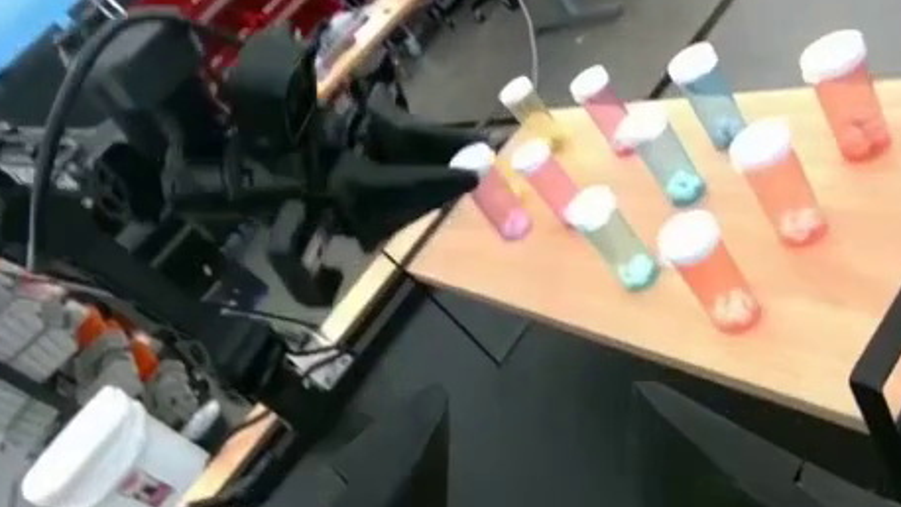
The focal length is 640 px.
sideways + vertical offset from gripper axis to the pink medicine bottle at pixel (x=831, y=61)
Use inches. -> It's 5.9 in right and 2.2 in up in the gripper's frame.
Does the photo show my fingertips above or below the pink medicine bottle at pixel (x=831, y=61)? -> In the photo, the fingertips are below the pink medicine bottle at pixel (x=831, y=61).
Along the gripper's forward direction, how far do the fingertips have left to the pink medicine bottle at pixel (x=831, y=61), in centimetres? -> 21.2 cm from the fingertips.
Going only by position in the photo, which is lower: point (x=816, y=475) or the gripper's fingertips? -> Point (x=816, y=475) is lower in the photo.
